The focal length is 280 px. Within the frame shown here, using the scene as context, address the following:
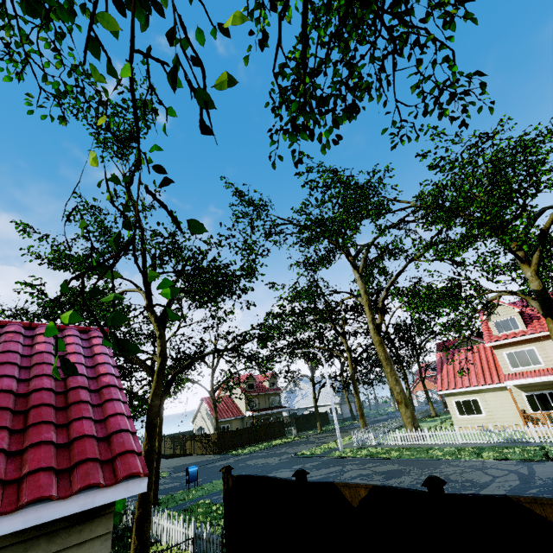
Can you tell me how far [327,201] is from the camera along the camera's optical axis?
2466cm

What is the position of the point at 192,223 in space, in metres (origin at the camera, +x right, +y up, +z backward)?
(-0.40, 0.25, -1.32)

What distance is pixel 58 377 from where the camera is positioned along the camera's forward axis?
120 centimetres

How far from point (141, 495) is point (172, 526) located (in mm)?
2246

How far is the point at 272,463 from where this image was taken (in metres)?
22.8

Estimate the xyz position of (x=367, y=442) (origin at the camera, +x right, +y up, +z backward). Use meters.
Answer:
(7.96, -14.53, -24.16)

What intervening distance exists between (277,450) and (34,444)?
97.4 ft

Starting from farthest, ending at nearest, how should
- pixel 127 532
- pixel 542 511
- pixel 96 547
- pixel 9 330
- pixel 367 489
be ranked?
pixel 127 532
pixel 9 330
pixel 367 489
pixel 96 547
pixel 542 511

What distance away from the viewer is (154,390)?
10.0 metres

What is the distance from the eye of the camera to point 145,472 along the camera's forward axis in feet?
14.6

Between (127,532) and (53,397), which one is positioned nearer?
(53,397)

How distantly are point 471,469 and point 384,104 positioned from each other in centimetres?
1819

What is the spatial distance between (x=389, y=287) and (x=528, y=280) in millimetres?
18126

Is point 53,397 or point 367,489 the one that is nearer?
point 53,397

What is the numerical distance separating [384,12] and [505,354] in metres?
26.5

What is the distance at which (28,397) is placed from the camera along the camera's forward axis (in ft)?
16.0

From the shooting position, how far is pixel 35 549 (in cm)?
369

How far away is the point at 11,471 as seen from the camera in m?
3.73

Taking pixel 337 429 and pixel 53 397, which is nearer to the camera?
pixel 53 397

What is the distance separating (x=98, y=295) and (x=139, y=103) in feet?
35.1

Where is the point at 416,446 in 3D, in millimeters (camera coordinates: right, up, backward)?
(10551, -12838, -20906)

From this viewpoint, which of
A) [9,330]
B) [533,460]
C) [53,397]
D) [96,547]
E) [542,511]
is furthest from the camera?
[533,460]

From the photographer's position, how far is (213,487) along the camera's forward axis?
17.6m
